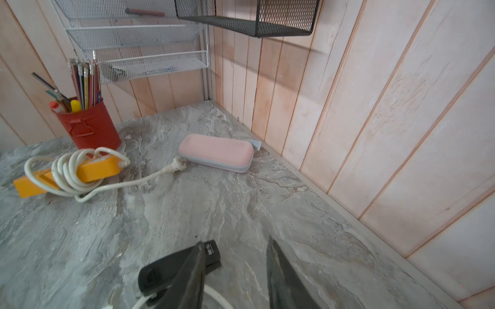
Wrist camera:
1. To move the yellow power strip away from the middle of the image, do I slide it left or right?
Left.
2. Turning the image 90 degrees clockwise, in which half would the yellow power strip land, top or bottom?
Top.
